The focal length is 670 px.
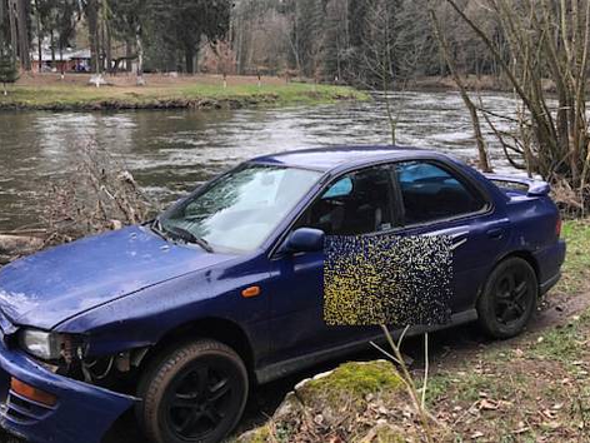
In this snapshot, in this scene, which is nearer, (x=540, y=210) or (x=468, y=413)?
(x=468, y=413)

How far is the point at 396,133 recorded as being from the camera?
83.9 feet

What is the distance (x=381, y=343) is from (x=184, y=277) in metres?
1.62

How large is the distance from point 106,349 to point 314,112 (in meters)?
36.3

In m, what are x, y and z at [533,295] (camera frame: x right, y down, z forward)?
(1.90, 0.59, 5.44)

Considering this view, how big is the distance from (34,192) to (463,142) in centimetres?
1479

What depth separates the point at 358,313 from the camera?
4.46 metres

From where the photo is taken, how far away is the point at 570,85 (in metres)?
10.4

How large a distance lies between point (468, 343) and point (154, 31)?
184 feet

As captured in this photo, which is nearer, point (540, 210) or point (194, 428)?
point (194, 428)

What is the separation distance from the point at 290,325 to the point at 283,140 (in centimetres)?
2020

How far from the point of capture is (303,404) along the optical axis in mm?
3668

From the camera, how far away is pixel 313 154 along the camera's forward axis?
504 cm

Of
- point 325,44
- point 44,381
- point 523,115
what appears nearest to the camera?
point 44,381

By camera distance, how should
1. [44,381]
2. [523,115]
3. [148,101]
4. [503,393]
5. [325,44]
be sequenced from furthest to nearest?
[325,44] → [148,101] → [523,115] → [503,393] → [44,381]

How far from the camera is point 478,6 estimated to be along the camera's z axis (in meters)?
11.0

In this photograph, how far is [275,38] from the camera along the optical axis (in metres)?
78.5

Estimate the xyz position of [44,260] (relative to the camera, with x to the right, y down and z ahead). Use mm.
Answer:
(-1628, 256, 4301)

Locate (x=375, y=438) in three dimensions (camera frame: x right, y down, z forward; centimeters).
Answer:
(36, 97, 302)

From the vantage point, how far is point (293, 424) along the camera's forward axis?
3.58 m

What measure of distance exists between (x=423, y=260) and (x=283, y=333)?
3.91 feet

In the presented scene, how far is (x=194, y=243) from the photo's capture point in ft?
14.1

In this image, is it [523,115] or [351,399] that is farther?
[523,115]
